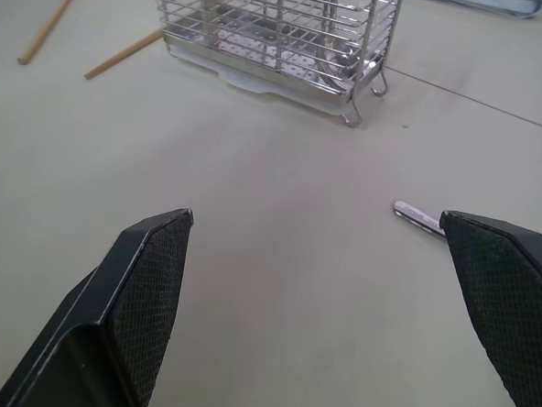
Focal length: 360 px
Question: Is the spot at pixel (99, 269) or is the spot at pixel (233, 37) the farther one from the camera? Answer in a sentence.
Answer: Between the spot at pixel (99, 269) and the spot at pixel (233, 37), the object deeper in the scene is the spot at pixel (233, 37).

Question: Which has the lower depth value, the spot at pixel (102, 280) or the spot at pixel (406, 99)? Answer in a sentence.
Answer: In the depth comparison of the spot at pixel (102, 280) and the spot at pixel (406, 99), the closer one is the spot at pixel (102, 280).

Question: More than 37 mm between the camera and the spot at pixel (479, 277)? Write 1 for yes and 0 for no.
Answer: 1

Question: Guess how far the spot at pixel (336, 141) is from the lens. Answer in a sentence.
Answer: From the lens, the spot at pixel (336, 141) is about 279 mm away.

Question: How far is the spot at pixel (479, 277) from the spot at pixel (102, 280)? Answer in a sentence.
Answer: Measured in 3D, the distance from the spot at pixel (479, 277) to the spot at pixel (102, 280) is 81 mm.

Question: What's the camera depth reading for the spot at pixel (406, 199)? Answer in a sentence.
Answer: The camera is separated from the spot at pixel (406, 199) by 240 mm.

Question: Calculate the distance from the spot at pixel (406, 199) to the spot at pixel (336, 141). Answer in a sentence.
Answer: From the spot at pixel (406, 199) to the spot at pixel (336, 141) it is 71 mm.

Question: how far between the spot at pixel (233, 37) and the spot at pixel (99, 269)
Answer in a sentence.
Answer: The actual distance between the spot at pixel (233, 37) and the spot at pixel (99, 269) is close to 318 mm.

